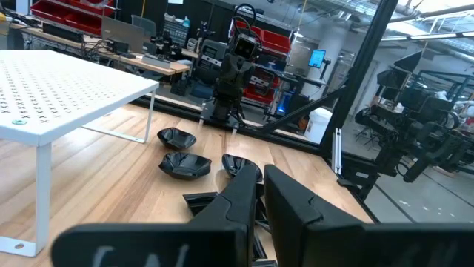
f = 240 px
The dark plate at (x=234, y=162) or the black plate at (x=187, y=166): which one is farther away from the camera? The dark plate.
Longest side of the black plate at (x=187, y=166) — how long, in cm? 8.9 cm.
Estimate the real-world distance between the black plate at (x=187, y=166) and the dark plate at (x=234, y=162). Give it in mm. 115 mm.
